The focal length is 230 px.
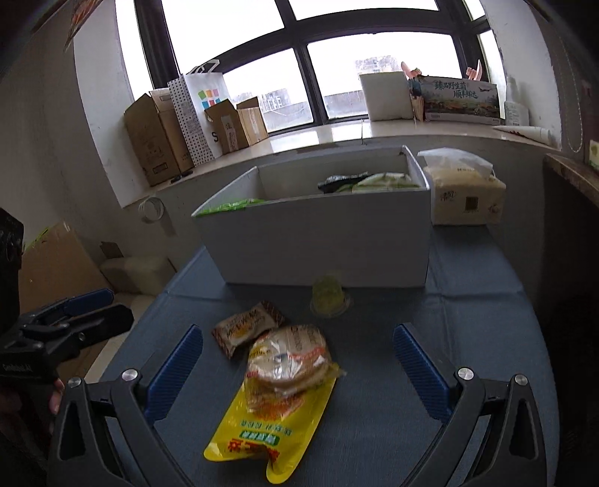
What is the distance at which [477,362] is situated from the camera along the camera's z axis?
14.5 cm

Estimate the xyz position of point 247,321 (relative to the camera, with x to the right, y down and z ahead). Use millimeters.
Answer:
(-53, 68, 246)

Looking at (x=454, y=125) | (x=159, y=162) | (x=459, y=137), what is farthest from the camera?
(x=159, y=162)

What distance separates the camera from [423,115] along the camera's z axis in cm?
52.7

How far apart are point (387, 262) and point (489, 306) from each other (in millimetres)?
134

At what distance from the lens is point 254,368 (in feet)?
0.60

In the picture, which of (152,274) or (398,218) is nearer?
(398,218)

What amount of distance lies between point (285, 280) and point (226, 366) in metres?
0.13

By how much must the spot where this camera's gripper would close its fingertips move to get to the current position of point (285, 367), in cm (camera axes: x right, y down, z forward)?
(-0.9, 5.3, 4.6)

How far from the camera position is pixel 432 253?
10.93 inches

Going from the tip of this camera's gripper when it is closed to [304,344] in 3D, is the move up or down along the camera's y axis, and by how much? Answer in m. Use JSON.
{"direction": "down", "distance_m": 0.039}

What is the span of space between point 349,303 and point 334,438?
149mm

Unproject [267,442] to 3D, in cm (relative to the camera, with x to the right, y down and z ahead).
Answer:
(-2.0, 13.3, 12.8)

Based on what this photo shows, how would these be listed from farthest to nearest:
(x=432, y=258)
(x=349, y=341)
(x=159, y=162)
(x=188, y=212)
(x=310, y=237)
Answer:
(x=159, y=162) > (x=188, y=212) > (x=432, y=258) > (x=310, y=237) > (x=349, y=341)

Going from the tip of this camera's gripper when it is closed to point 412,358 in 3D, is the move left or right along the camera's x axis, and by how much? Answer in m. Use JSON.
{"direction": "right", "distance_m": 0.048}

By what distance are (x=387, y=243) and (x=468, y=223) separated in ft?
0.68

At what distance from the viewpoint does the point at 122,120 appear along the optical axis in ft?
2.15

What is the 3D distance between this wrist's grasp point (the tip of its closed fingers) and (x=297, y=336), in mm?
87

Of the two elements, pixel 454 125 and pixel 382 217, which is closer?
pixel 382 217

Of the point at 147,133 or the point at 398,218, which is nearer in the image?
the point at 398,218

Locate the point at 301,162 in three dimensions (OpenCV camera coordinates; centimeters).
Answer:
(1.2, -17.7, 39.4)

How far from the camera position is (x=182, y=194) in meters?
0.61

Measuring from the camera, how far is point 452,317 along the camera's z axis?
0.19 meters

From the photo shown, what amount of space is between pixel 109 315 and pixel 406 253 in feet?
0.85

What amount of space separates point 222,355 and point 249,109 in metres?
0.91

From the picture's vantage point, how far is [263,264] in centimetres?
29.4

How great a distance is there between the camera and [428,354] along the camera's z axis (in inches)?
2.91
